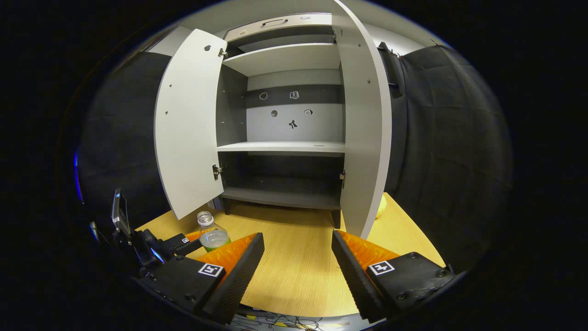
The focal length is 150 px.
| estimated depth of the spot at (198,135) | 16.0 in |
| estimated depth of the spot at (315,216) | 24.7 in |
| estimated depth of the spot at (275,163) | 29.6 in |
